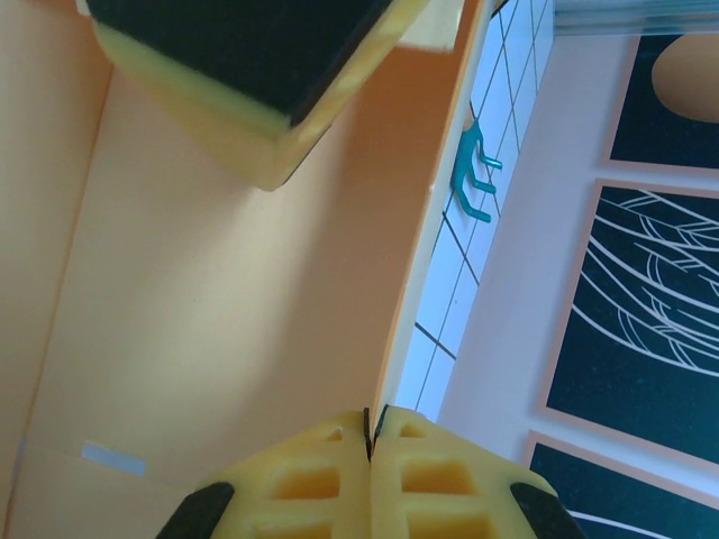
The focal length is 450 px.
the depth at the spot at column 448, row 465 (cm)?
7.0 centimetres

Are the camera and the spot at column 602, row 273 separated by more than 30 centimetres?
yes

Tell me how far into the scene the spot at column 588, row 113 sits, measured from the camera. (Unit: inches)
25.2 inches

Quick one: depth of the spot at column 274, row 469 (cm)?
6.8 centimetres

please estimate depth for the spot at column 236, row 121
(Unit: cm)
6.2 centimetres

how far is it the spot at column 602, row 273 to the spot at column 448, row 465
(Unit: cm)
57.2 centimetres

